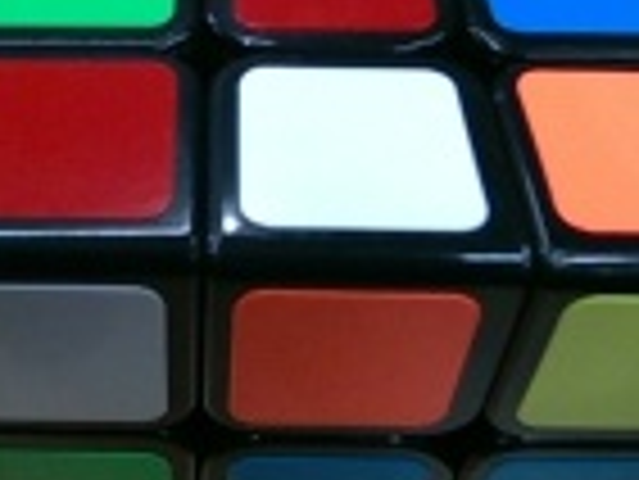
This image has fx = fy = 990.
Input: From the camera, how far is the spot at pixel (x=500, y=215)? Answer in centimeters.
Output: around 7.0 cm
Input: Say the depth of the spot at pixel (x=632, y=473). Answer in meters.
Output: around 0.085 m
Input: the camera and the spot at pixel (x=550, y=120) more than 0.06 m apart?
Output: yes
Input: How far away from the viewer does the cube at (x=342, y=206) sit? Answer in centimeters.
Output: around 7.0 cm
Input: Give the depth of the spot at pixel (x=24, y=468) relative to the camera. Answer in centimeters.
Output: around 8.2 cm
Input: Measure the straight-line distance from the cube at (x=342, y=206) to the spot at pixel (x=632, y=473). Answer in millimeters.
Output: around 35 mm
